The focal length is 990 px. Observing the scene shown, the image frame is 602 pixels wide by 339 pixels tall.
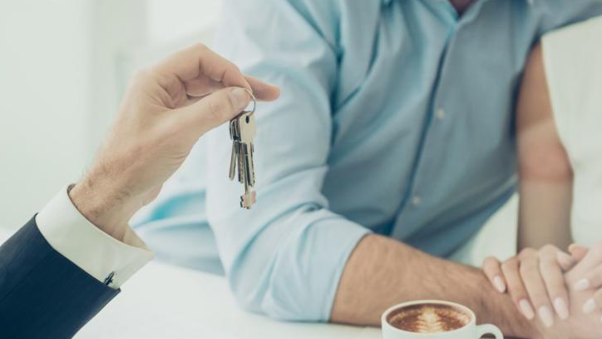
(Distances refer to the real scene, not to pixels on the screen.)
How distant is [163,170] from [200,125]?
59mm

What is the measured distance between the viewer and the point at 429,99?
1409mm

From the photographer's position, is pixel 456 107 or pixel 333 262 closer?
pixel 333 262

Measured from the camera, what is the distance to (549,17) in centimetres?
143

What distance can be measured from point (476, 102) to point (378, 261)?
0.37 m

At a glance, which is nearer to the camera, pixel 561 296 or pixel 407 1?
pixel 561 296

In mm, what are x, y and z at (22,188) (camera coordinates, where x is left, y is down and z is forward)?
(533, 36, 1875)

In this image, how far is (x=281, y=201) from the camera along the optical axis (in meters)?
1.22

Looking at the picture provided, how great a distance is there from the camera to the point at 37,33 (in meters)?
1.82

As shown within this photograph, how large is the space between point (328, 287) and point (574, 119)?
0.49m

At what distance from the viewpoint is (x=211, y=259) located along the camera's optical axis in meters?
1.51

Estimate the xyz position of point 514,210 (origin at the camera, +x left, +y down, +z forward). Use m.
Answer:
(-0.31, 0.06, 1.46)

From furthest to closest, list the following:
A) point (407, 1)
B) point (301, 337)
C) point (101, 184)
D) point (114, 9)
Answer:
point (114, 9) → point (407, 1) → point (301, 337) → point (101, 184)

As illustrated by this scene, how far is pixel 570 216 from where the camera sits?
1379 mm

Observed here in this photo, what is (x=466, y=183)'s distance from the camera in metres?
1.47

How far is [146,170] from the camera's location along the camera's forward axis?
0.89 meters

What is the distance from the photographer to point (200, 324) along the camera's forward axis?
1071 mm

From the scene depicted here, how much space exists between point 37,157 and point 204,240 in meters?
0.52

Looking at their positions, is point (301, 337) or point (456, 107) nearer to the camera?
point (301, 337)

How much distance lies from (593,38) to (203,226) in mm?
631

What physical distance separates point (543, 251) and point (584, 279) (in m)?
0.09

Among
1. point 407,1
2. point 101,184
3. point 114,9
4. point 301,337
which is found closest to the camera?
point 101,184

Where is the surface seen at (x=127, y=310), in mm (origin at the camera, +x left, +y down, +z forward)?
(197, 160, 1112)
